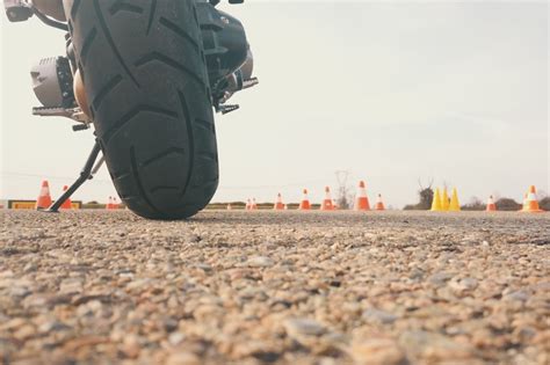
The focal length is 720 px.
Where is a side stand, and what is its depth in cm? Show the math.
Location: (82, 177)
Opposite edges: (52, 212), (100, 147)
Span in pixels = √((100 − 52)² + (212 − 147)²) = 81 px
Real span ≈ 26.0 cm
Distance = focal length × real span / span in pixels = 720 × 26.0 / 81 = 231.1 cm
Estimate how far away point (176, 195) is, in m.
1.906
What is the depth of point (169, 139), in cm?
180.9
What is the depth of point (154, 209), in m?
1.944
